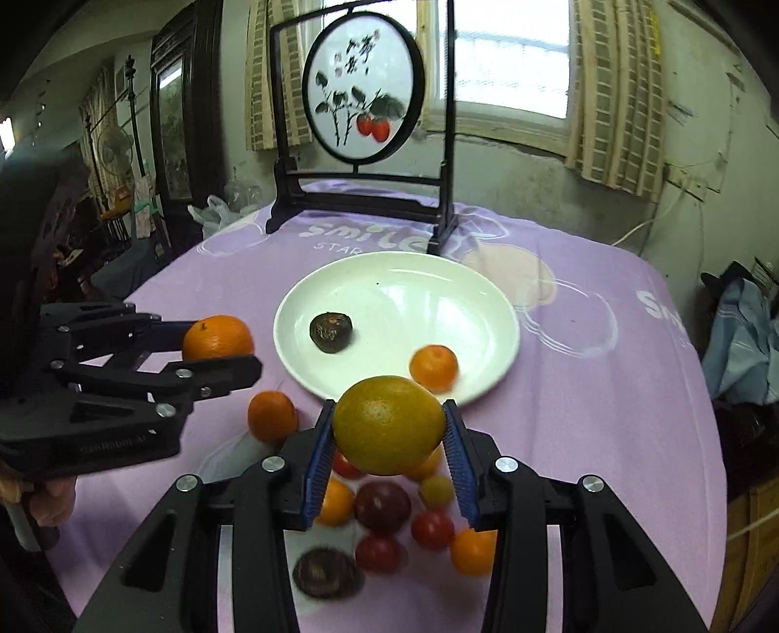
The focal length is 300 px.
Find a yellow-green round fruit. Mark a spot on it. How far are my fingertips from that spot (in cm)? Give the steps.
Where the fingertips would meet: at (393, 414), depth ≈ 12.9 cm
Yellow-green round fruit: at (388, 425), depth ≈ 9.4 cm
Forward = object depth − fingertip depth = 9.4 − 12.9 = -3.5 cm
Right of the fingertips ≈ -0.2 cm
Down from the fingertips ≈ -0.6 cm
Straight-line distance = √(forward² + right² + down²) = √((-3.5)² + (-0.2)² + (-0.6)²) = 3.6 cm
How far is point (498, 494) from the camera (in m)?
0.065
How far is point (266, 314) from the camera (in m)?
0.356
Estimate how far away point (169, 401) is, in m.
0.086
